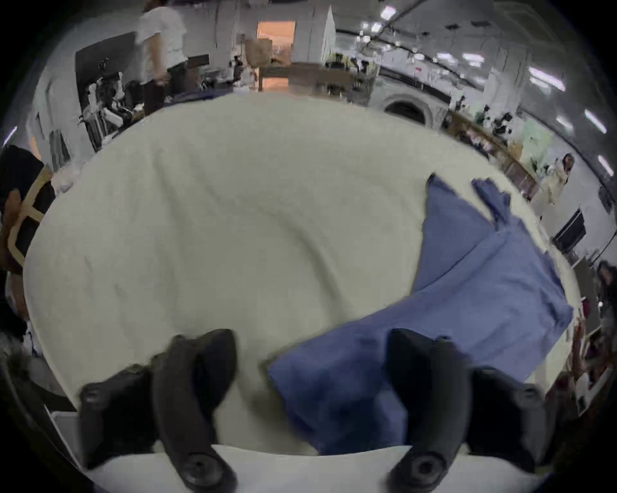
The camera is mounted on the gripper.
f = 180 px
Prompt: Measure how far point 270,274 and point 191,272 are from each other. Answer in cm. Say it as you would aloud.
Response: Six centimetres

Prompt: Who's farther from the camera here, point 186,268 or point 238,344?
Response: Point 186,268

Prompt: If you measured straight from point 238,344 to point 186,268 with a ruler, what would you get, in cm? Say it as you would aloud.
Response: Seven centimetres

